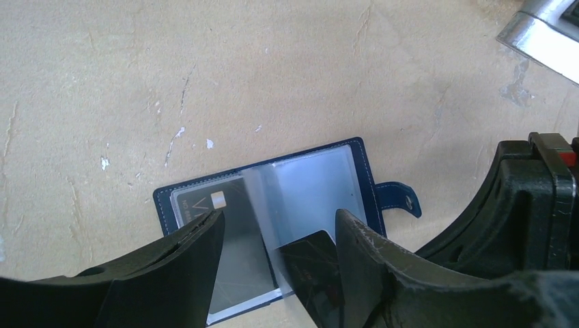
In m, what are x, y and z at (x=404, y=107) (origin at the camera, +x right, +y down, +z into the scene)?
(0.091, -0.049, 0.240)

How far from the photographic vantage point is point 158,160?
205mm

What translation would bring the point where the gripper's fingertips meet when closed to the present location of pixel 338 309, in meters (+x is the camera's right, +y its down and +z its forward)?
(0.033, 0.056, 0.018)

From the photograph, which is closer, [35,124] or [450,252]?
[450,252]

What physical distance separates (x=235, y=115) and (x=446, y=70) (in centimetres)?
18.0

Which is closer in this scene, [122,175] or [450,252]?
[450,252]

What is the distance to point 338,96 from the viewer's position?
22.9 centimetres

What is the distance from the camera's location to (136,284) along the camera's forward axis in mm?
64

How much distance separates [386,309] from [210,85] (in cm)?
18.8

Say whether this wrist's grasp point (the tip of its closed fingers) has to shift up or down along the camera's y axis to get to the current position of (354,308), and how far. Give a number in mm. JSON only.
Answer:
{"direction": "down", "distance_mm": 25}

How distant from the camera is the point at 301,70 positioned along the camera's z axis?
224 mm

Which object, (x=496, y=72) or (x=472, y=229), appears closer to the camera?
(x=472, y=229)

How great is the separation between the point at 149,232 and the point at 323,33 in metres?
0.20

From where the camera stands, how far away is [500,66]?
0.26 metres

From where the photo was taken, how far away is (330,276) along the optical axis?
0.17 meters

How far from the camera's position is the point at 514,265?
104 mm

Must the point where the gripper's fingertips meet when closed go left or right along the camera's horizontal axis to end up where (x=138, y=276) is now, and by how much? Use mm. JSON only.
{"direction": "left", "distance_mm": 28}

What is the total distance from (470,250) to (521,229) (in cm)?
1.8

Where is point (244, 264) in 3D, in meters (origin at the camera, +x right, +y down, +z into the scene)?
(-0.035, 0.068, 0.205)

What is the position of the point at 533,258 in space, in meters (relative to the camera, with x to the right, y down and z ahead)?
(0.078, 0.030, 0.095)

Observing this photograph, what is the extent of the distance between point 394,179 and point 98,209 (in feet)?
0.72

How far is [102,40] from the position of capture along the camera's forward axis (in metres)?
0.20

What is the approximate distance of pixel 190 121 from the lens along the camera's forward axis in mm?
209

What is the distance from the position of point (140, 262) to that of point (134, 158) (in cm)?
14.5

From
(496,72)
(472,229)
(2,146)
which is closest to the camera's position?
(472,229)

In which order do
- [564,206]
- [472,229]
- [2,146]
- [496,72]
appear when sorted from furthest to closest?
[496,72] → [2,146] → [472,229] → [564,206]

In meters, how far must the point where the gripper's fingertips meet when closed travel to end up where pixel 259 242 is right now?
0.07
